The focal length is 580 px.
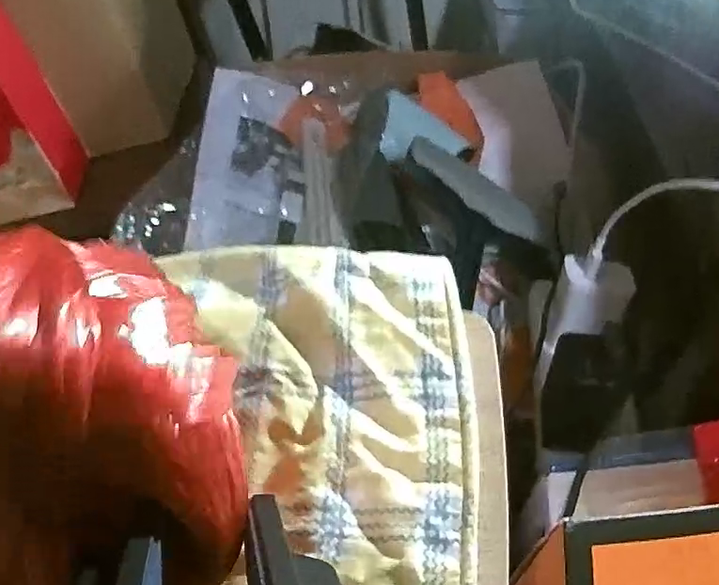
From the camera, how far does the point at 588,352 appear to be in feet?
1.036

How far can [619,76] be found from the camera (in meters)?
0.428

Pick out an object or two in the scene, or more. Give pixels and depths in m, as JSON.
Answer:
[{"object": "cartons", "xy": [77, 4], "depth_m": 0.479}]

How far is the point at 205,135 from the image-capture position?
503 millimetres

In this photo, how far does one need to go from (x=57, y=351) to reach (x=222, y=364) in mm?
35

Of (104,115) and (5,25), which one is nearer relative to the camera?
(5,25)

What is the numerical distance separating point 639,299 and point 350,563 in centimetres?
28.0

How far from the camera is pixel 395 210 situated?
46.8 cm

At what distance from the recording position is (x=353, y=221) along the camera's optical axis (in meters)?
0.468

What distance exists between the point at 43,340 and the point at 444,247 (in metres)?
0.396

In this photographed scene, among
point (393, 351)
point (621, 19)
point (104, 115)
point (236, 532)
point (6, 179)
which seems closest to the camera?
point (236, 532)

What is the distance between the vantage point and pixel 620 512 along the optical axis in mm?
221

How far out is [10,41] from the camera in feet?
1.512

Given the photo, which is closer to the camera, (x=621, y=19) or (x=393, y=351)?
(x=393, y=351)

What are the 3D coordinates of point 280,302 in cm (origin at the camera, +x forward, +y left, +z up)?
(20.6, 2.8, -0.4)

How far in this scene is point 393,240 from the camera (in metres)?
0.462

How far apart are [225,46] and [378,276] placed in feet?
2.639

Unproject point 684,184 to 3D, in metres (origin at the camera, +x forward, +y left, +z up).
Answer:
(0.281, -0.184, 0.062)
